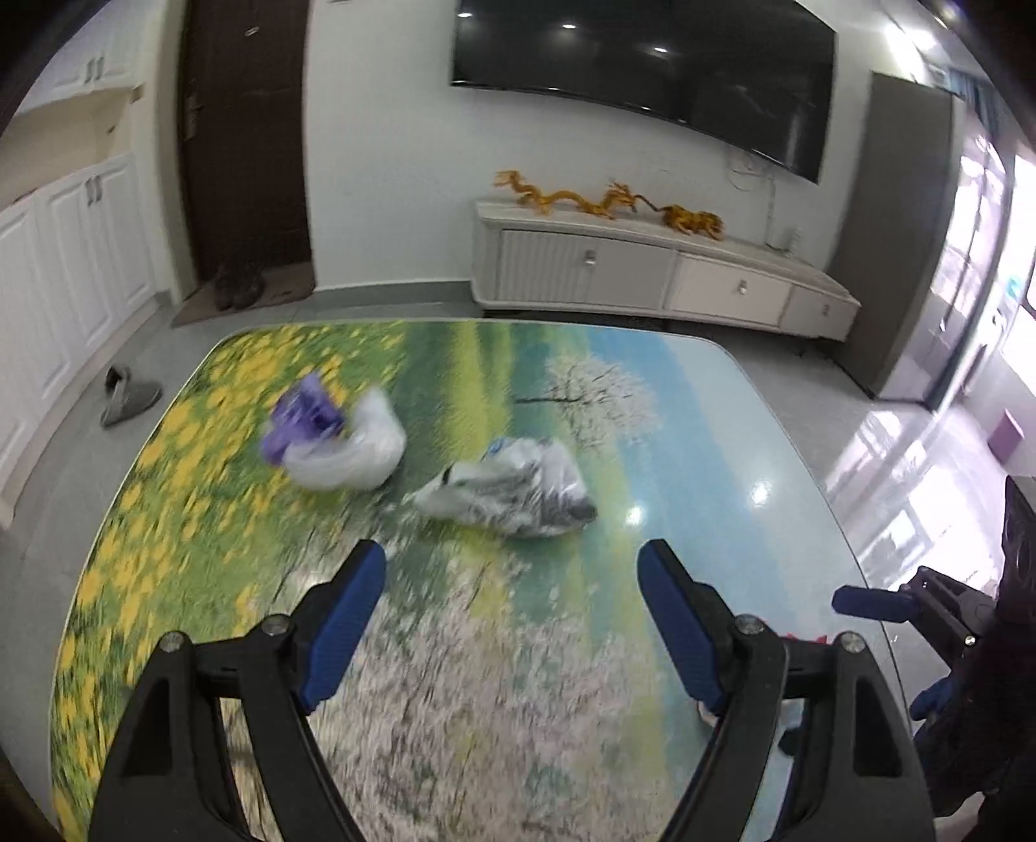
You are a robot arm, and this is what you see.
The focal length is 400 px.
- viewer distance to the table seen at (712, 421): 12.2 inches.
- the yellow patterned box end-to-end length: Not in the image.
